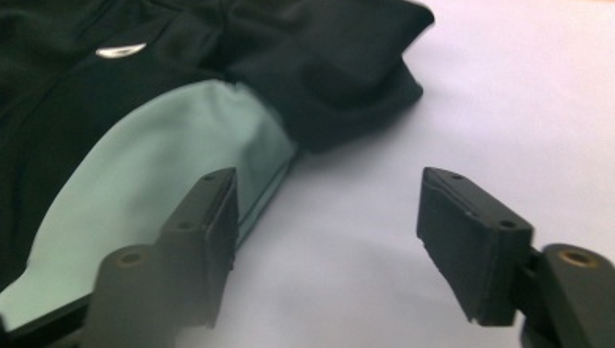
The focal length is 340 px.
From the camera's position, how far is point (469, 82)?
17.7 centimetres

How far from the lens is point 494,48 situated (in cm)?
19.1

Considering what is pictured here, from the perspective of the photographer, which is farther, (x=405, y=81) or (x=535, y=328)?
(x=405, y=81)

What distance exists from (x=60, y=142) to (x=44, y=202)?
3.0 centimetres

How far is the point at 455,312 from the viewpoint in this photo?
0.115 meters

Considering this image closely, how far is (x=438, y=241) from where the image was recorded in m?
0.088

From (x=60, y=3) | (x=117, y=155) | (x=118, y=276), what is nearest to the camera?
(x=118, y=276)

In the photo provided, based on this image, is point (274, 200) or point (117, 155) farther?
point (274, 200)

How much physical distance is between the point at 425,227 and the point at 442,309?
0.130 ft

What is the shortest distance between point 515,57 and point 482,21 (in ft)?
0.119

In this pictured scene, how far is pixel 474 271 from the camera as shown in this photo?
0.244 ft

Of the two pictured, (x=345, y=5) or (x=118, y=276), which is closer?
(x=118, y=276)

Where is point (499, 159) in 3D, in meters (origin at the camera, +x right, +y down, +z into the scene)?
(0.083, -0.006, 0.149)

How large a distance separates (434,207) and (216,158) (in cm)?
7.1

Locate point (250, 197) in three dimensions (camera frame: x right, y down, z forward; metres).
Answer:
(-0.021, 0.009, 0.127)

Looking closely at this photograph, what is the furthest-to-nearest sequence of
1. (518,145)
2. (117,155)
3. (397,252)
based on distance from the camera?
(518,145) > (397,252) > (117,155)

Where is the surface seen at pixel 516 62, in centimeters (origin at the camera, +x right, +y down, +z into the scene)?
(11.1, -5.9, 18.3)

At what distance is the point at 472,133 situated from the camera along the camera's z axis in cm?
15.8

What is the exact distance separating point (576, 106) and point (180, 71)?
191mm

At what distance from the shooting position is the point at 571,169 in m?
0.144

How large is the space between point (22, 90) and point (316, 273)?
0.182m

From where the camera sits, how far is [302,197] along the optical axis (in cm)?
14.4

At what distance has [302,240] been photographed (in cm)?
13.3
